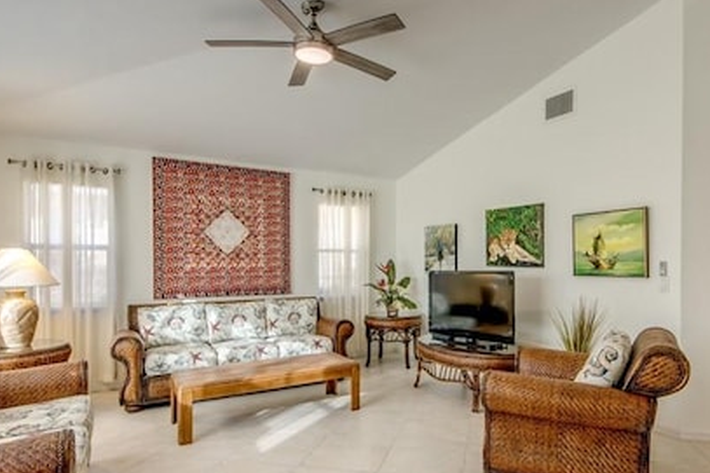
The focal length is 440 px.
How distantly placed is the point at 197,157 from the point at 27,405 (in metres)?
3.00

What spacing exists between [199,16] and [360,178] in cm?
323

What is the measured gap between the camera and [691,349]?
2.86 meters

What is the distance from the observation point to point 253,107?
13.7ft

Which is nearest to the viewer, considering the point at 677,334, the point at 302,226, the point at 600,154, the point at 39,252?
the point at 677,334

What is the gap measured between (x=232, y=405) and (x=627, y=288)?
3.53 meters

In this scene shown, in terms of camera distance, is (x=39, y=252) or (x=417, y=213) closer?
(x=39, y=252)

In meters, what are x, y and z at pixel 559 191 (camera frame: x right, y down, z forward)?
(1.93, -0.41, 3.98)

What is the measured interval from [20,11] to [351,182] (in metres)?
3.71

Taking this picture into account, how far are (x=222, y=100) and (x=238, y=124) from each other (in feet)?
1.44

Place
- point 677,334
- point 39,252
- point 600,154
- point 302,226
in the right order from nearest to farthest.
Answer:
point 677,334
point 600,154
point 39,252
point 302,226

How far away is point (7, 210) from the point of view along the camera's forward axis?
429cm

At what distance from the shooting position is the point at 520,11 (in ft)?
10.6

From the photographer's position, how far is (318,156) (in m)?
5.26

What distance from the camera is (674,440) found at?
2.77 meters

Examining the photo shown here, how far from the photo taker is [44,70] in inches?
132

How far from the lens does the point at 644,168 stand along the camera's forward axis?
326 centimetres

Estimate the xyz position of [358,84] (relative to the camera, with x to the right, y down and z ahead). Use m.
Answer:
(0.06, -1.32, 4.02)

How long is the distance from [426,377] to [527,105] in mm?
3046

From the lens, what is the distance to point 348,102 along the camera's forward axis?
168 inches

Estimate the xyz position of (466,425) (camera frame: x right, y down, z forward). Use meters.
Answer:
(0.89, 1.49, 3.24)

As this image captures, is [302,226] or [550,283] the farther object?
[302,226]

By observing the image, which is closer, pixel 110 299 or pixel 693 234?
pixel 693 234
